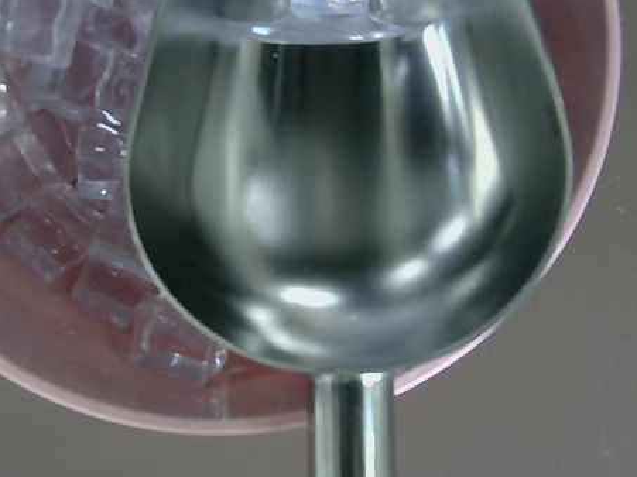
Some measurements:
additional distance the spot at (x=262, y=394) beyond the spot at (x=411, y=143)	2.4 centimetres
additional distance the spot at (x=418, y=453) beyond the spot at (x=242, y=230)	10.7 centimetres
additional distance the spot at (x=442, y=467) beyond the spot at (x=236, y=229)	10.6 centimetres
